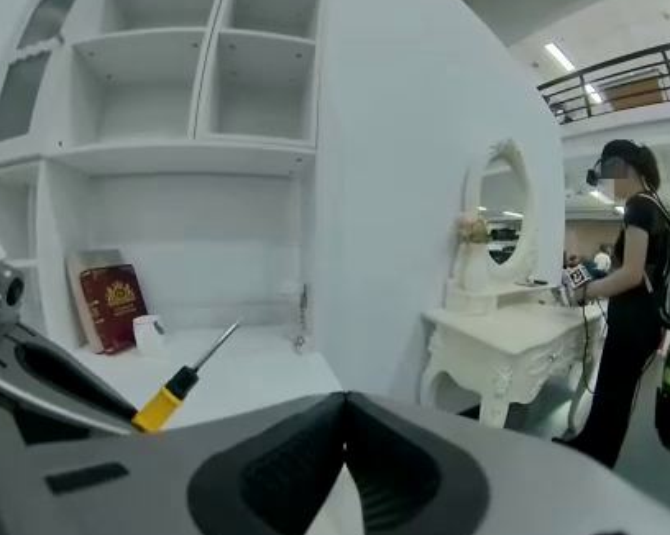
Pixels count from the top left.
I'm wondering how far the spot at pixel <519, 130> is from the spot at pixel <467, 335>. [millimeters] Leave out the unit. 1237
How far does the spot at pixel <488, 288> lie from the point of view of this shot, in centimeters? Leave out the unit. 97.4
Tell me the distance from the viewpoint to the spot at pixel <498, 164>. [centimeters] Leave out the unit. 108.7
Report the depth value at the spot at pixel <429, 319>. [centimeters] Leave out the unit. 96.5
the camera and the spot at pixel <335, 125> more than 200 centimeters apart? Nope
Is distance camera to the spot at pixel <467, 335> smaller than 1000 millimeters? Yep
